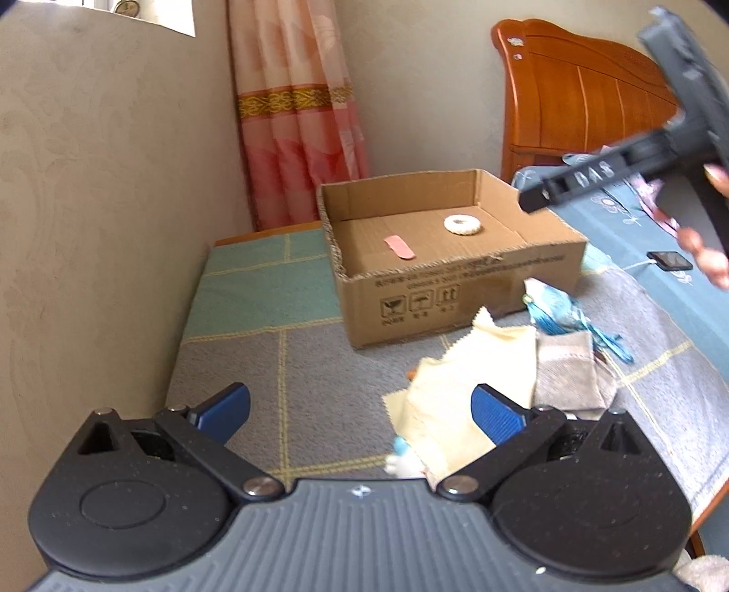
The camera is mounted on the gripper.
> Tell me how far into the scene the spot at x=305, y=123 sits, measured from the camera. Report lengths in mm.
739 millimetres
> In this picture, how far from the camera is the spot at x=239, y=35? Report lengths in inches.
23.0 inches
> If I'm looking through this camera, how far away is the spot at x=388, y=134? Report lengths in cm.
114.5 centimetres
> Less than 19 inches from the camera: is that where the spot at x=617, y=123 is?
nope
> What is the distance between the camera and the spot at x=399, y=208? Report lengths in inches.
18.9 inches
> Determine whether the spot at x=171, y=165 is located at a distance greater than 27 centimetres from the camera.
yep
